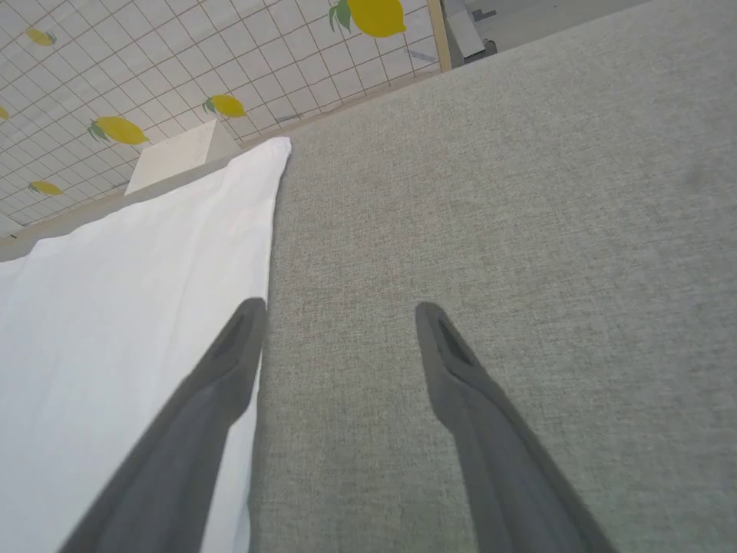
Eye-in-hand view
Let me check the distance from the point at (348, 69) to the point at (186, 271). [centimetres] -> about 60.6 cm
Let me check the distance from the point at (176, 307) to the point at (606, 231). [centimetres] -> about 19.9 cm
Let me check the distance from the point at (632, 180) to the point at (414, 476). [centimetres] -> about 13.5 cm
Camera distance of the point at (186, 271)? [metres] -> about 0.208 m
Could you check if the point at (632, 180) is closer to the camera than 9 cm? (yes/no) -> no
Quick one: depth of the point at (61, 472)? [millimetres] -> about 164 mm
